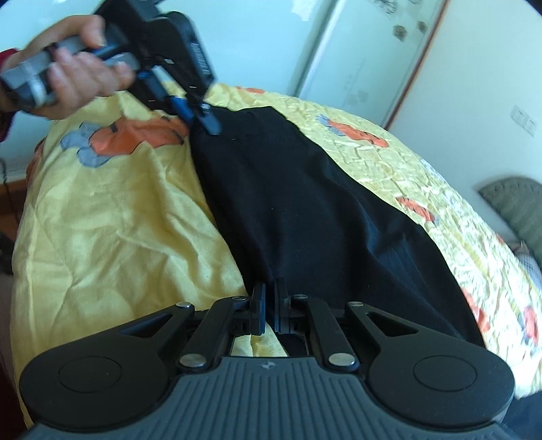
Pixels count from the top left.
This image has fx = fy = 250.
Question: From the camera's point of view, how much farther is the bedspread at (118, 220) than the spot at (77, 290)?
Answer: 51 millimeters

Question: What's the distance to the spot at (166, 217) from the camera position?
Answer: 186 millimeters

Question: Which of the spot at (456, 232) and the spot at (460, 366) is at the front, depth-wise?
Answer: The spot at (460, 366)

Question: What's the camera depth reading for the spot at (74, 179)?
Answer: 184 millimeters

